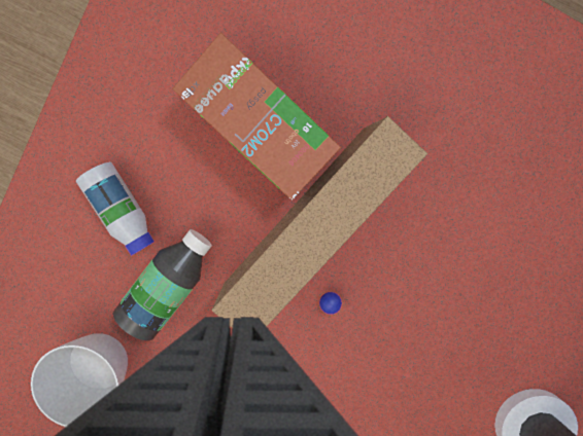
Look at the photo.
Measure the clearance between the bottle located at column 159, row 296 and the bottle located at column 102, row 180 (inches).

0.5 inches

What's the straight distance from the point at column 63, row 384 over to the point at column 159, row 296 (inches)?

6.8 inches

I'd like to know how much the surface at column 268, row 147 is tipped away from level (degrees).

0°

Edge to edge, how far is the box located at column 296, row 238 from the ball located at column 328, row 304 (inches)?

1.8 inches

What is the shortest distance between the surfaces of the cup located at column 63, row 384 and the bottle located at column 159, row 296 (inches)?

1.3 inches

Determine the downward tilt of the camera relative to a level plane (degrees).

84°

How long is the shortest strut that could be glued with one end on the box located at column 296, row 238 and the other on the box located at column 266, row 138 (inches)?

0.4 inches

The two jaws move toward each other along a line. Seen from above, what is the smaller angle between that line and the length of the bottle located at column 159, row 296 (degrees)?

52°

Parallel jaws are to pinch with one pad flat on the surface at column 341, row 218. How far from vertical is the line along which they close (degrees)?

0°

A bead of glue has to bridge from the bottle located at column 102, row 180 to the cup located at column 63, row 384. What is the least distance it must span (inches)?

4.1 inches

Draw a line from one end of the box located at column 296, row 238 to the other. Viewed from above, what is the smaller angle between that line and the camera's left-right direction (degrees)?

48°

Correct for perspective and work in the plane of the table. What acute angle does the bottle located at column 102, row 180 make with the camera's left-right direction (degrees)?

60°

